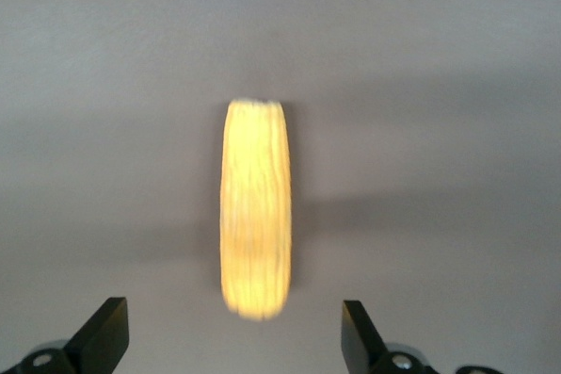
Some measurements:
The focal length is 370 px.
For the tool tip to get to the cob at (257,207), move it 1 cm right, 3 cm up and 8 cm forward.
